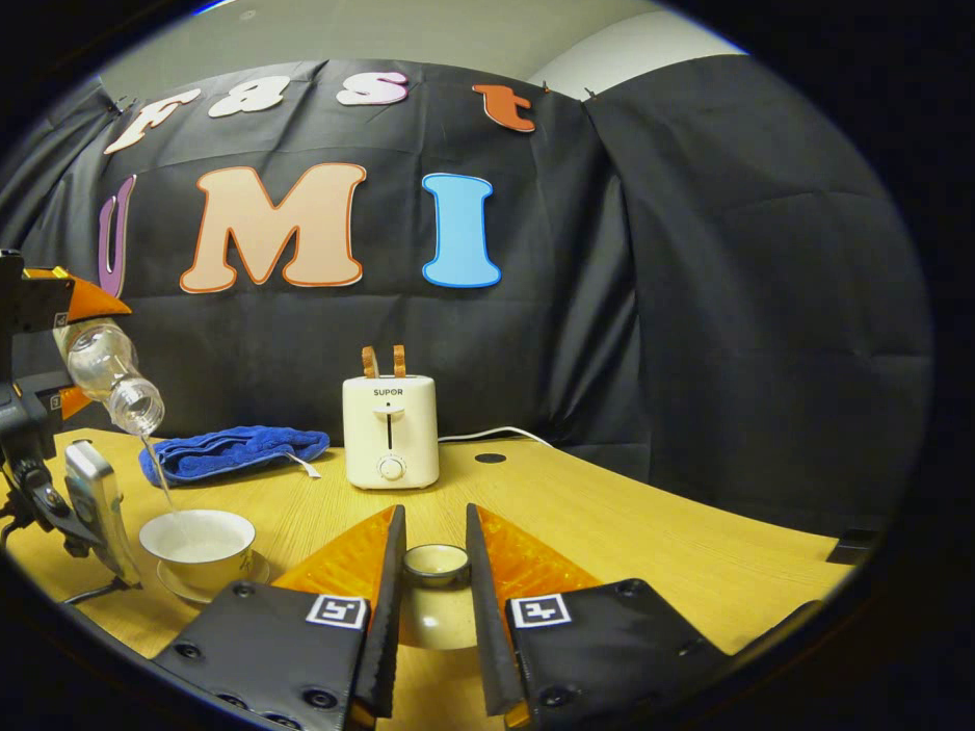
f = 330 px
Q: How wide does the white toaster located at <390, 415> measure (millimeters)?
A: about 129 mm
